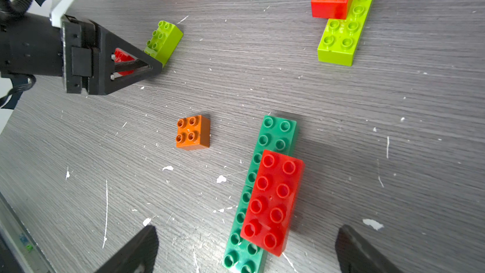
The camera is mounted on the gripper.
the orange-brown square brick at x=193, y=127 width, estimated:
3.6 cm
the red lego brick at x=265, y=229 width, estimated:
3.3 cm
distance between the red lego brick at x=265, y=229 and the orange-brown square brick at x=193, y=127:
12.4 cm
